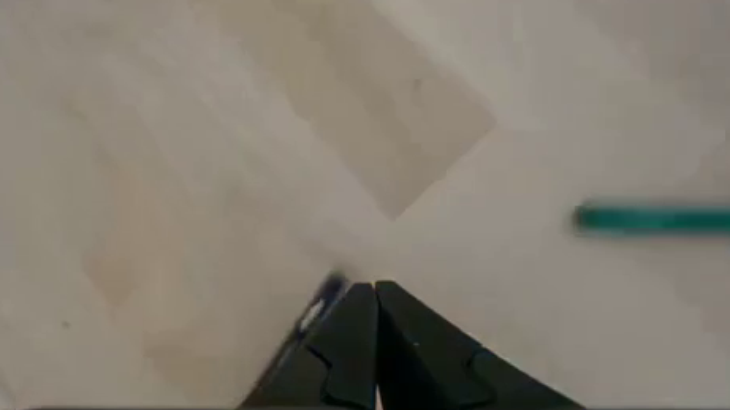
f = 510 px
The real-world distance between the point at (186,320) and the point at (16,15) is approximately 0.14m.
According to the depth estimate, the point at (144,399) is 0.16m from the camera.
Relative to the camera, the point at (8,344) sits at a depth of 0.17m.
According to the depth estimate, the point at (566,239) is 0.16m from the camera.
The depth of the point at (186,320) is 0.17m.
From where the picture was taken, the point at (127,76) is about 0.19m away.
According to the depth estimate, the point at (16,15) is 0.20m from the camera.
